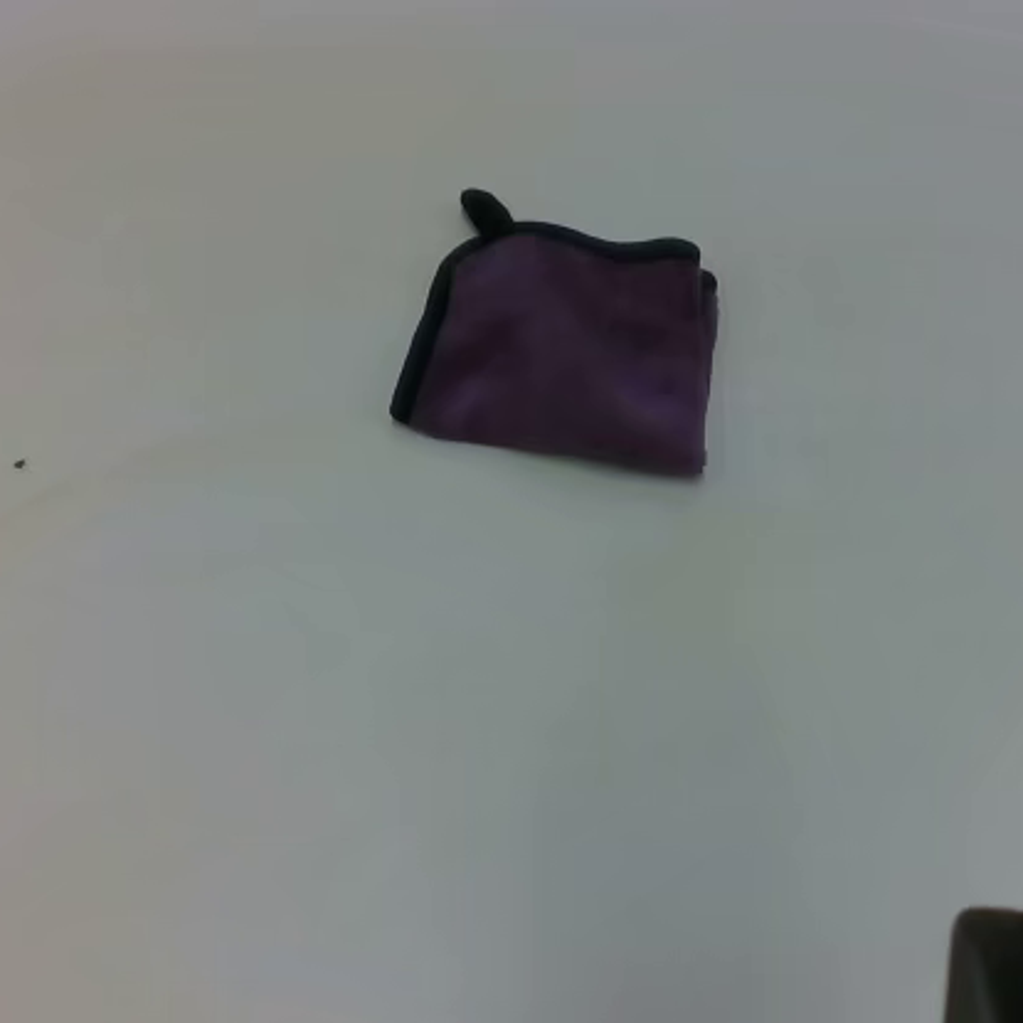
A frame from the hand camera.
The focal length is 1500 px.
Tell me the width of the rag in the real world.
119 millimetres

